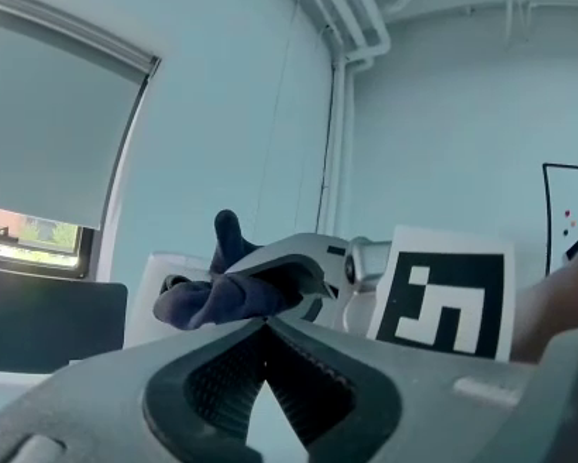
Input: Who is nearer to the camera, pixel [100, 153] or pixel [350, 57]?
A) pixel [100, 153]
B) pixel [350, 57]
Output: A)
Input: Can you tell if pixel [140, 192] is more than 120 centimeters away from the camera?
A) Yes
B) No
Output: B)
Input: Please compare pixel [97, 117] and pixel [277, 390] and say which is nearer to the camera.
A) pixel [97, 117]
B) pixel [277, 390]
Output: B)
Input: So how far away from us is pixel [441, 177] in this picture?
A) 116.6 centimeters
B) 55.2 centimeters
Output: A)
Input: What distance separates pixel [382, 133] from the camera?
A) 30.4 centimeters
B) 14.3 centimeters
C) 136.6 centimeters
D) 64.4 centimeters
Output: C)
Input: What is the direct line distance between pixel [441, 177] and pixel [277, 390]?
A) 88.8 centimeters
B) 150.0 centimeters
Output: B)
